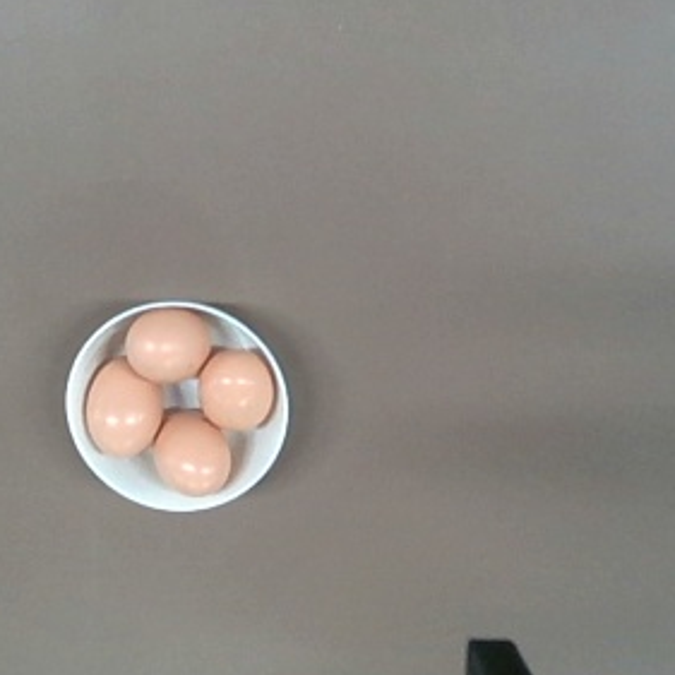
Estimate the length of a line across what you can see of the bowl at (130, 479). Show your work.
Real size ~ 11.9 cm
Opposite edges: (66, 405), (287, 405)
Size in the image = 287 - 66 = 221 px
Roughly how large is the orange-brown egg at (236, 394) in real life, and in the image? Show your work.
Real size ~ 4.2 cm
Opposite edges: (236, 349), (236, 428)
Size in the image = 428 - 349 = 79 px
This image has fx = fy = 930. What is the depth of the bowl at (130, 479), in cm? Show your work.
Distance = focal length * real size / size in the image = 930 * 11.9 / 221 = 50.1 cm
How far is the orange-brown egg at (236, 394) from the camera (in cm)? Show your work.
Distance = focal length * real size / size in the image = 930 * 4.2 / 79 = 49.4 cm
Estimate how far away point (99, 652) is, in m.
0.594
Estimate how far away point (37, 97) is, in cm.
50.2
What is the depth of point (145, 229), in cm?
51.9
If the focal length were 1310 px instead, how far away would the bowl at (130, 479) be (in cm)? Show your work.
Distance = focal length * real size / size in the image = 1310 * 11.9 / 221 = 70.5 cm
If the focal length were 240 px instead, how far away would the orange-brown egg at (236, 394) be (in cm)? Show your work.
Distance = focal length * real size / size in the image = 240 * 4.2 / 79 = 12.8 cm
